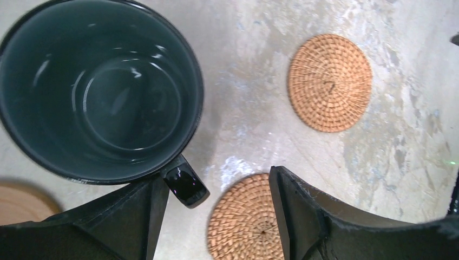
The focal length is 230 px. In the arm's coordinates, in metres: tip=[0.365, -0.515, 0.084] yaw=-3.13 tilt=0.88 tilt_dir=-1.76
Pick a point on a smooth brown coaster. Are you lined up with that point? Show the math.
Smooth brown coaster: pixel (21, 201)
Going straight down, the gripper lands at: (207, 162)
Gap right in the picture ≈ -0.137 m
Gap up in the picture ≈ -0.025 m
Picture right, in the arm's axes = (cos(yaw), sin(yaw)) = (cos(-3.13), sin(-3.13)) = (-1.000, -0.012)
Picture up, in the arm's axes = (-sin(yaw), cos(yaw)) = (0.012, -1.000)
Move = gap right × picture right + gap up × picture up = -0.137 × (-1.000, -0.012) + (-0.025) × (0.012, -1.000) = (0.137, 0.027) m
Target = tip + move = (0.365, -0.515) + (0.137, 0.027) = (0.502, -0.488) m
Distance to move = √(0.137² + 0.027²) = 0.140 m
Lined up (within 0.02 m)? 0.140 ≥ 0.02, so no
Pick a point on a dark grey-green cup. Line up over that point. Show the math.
Dark grey-green cup: pixel (98, 86)
Going straight down, the gripper lands at: (207, 162)
Gap right in the picture ≈ -0.079 m
Gap up in the picture ≈ 0.055 m
Picture right, in the arm's axes = (cos(yaw), sin(yaw)) = (cos(-3.13), sin(-3.13)) = (-1.000, -0.012)
Picture up, in the arm's axes = (-sin(yaw), cos(yaw)) = (0.012, -1.000)
Move = gap right × picture right + gap up × picture up = -0.079 × (-1.000, -0.012) + 0.055 × (0.012, -1.000) = (0.080, -0.054) m
Target = tip + move = (0.365, -0.515) + (0.080, -0.054) = (0.445, -0.569) m
Distance to move = √(0.080² + (-0.054)²) = 0.097 m
Lined up already (within 0.02 m)? 0.097 ≥ 0.02, so no
